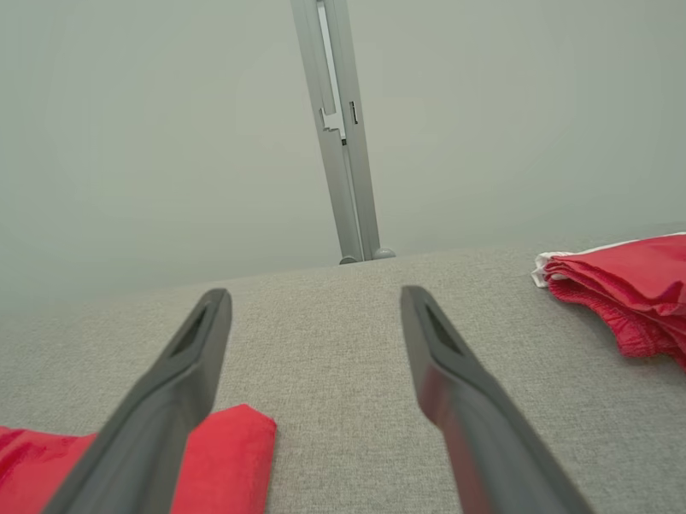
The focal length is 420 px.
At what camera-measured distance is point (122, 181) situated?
2.444ft

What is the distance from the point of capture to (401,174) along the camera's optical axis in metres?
0.72

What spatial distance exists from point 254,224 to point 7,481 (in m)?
0.58

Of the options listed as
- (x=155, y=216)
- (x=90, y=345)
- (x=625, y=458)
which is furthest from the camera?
(x=155, y=216)

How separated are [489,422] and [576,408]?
214 mm

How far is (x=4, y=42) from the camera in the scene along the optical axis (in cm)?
64.8

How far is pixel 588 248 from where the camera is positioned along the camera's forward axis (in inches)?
17.01

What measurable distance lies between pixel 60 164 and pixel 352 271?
0.63 m

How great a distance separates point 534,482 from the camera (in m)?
0.06

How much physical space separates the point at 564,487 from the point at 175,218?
0.80 meters

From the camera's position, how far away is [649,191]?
708 millimetres

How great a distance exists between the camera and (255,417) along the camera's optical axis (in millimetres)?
246

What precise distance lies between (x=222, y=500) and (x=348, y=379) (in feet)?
0.39

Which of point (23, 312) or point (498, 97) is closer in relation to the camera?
point (23, 312)

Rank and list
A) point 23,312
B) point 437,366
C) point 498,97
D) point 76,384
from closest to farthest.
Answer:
point 437,366, point 76,384, point 23,312, point 498,97

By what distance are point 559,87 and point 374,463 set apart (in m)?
0.63

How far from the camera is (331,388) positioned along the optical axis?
0.29m

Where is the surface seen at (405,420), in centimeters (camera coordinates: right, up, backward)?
(3.7, -9.9, -25.6)

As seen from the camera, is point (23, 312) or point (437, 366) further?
point (23, 312)

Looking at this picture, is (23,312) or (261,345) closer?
(261,345)

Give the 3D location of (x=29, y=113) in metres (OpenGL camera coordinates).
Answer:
(-0.562, 0.261, -0.698)

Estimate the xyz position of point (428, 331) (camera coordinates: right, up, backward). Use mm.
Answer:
(18, -16, -93)

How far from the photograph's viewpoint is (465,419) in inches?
2.97
